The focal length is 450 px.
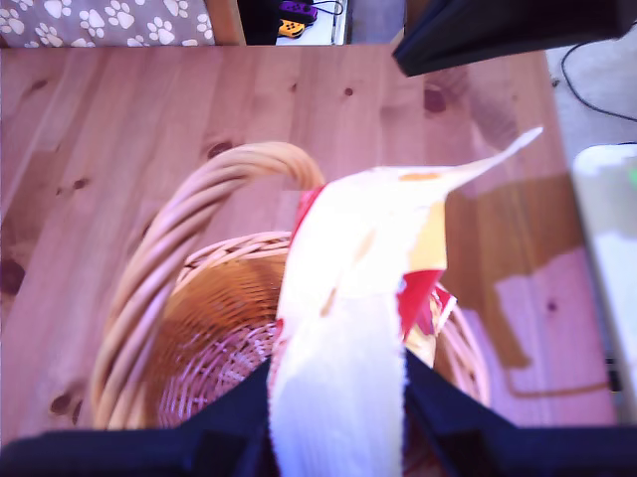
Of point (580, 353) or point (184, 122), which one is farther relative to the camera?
point (184, 122)

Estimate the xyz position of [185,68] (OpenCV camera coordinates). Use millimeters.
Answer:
(-160, -201, 517)

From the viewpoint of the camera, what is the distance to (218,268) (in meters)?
0.281

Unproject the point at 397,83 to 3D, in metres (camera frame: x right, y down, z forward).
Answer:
(0.077, -0.171, 0.481)

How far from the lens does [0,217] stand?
1.471ft

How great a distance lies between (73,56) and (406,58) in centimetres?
51.1

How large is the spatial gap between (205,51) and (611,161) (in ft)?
1.456

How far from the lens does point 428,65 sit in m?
0.193

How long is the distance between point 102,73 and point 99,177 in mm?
150

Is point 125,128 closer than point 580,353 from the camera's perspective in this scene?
No

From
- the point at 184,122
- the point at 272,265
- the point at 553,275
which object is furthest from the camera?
the point at 184,122

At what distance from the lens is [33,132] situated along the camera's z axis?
495 mm

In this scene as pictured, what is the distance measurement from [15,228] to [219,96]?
24.2cm

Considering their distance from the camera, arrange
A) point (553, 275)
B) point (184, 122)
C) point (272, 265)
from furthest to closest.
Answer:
1. point (184, 122)
2. point (553, 275)
3. point (272, 265)

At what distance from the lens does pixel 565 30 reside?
0.174 metres

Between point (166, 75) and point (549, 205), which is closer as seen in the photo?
point (549, 205)

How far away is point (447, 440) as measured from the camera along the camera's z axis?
0.239 ft

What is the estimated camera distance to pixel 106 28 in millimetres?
527

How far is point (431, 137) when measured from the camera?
0.446 m

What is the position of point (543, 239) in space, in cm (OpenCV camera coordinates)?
(18.8, -0.3, 39.0)

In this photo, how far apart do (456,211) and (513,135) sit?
0.342 ft

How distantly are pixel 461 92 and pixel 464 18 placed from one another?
313 millimetres

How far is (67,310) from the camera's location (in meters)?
0.397
